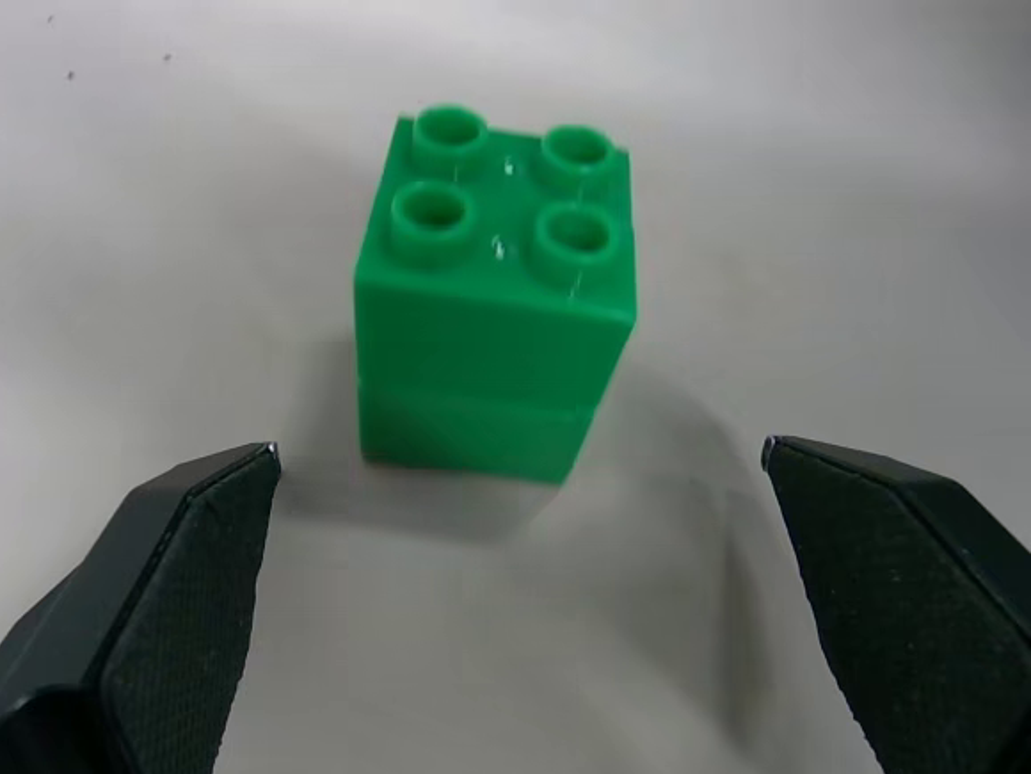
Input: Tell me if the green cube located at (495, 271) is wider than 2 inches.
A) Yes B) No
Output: B)
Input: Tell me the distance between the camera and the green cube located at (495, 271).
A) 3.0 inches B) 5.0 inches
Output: A)
